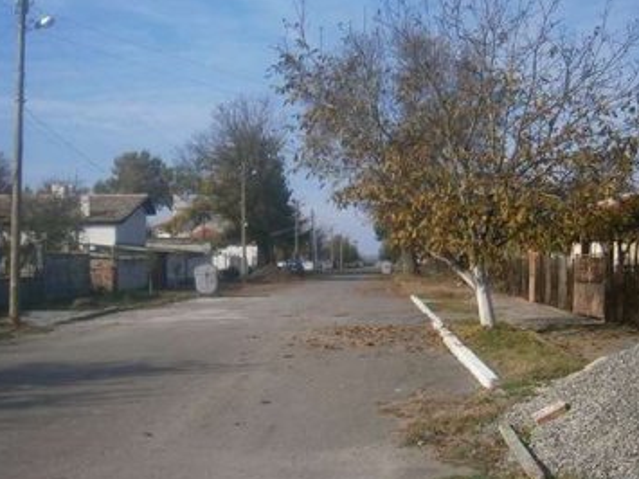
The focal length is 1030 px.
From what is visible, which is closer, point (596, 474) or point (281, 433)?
point (596, 474)

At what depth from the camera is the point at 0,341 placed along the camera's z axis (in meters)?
22.8

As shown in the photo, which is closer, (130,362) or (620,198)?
(130,362)

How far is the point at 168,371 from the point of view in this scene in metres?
15.9

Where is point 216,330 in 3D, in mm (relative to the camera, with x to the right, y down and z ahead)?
(-2502, 2217, 25021)

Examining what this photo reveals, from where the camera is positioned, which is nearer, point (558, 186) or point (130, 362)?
point (130, 362)

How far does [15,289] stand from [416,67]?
1226 cm

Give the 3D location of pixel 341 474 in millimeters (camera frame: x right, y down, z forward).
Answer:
(183, 1983, 8609)

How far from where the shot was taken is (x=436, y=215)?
2084cm

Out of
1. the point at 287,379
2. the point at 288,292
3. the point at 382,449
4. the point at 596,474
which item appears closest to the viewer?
the point at 596,474

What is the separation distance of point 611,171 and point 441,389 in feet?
29.5

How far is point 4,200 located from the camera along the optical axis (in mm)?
59452

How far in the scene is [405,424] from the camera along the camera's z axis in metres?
11.0

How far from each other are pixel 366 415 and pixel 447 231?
9.97m

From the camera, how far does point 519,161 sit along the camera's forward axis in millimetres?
21129

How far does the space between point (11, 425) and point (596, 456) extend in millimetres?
6131

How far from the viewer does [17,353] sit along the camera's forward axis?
19.3 meters

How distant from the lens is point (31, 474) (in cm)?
844

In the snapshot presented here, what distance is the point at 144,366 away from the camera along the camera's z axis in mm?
16712

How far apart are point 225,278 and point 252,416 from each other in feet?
204

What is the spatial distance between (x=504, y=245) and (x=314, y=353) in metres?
5.21

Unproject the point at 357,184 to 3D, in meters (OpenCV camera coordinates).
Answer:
(0.82, -1.19, 22.66)

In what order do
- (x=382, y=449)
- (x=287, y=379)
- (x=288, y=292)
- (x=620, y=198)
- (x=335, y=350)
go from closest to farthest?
(x=382, y=449), (x=287, y=379), (x=335, y=350), (x=620, y=198), (x=288, y=292)
